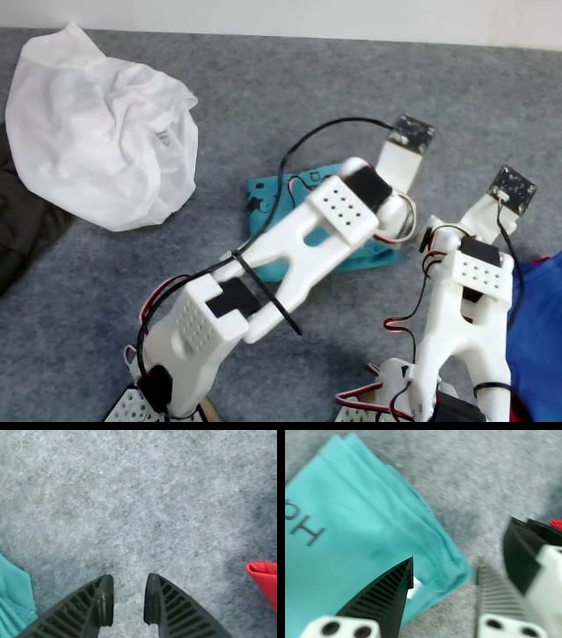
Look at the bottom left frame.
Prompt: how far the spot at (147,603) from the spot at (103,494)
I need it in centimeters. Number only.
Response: 7.0

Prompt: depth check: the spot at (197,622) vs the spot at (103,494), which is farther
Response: spot at (103,494)

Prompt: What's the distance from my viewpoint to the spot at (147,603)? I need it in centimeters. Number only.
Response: 11.9

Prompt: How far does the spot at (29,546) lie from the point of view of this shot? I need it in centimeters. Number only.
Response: 17.3

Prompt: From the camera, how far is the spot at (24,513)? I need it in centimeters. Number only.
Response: 17.3

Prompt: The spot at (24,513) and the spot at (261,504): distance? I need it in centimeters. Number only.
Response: 12.3

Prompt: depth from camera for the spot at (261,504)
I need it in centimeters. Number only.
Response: 15.6

